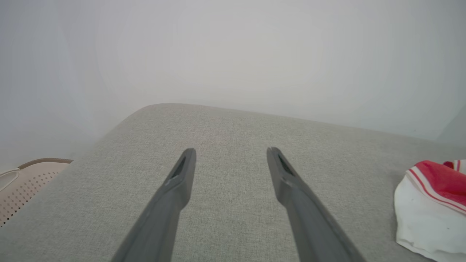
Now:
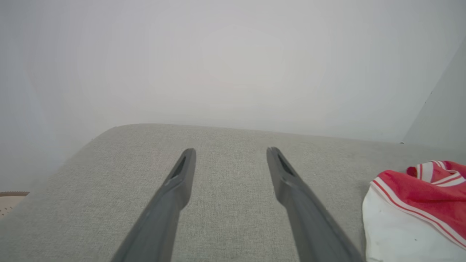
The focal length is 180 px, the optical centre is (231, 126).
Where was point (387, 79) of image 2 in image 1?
[428, 73]
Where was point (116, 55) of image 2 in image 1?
[154, 37]
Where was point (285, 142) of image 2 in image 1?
[316, 129]
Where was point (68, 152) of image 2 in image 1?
[104, 128]
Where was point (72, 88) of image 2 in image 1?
[112, 68]
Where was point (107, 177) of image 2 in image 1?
[149, 145]
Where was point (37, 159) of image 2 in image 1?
[77, 132]
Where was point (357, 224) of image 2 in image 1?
[389, 209]
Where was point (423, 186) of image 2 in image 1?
[461, 179]
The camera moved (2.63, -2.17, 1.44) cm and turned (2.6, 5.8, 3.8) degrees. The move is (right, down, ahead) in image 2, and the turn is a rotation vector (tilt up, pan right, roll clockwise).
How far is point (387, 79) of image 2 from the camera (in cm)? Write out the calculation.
Match in image 1: (428, 73)
Lens distortion: too large to triangulate
Depth by eye: about 56.6 cm
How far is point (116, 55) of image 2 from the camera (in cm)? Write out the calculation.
Match in image 1: (154, 37)
Lens distortion: small
Without the rotation = (154, 37) rotated by (-2.6, -5.8, -3.8) degrees = (128, 49)
Parallax in x = 128 - 116 = 12 px
Pixels from centre = 128 - 231 = -103 px
Depth = (focal length * move right - pixels from centre * move ahead) / parallax = (180 * 2.63 - (-103) * 1.44) / 12 = (473.4 - (-148.32)) / 12 = 621.72 / 12 = 51.8 cm
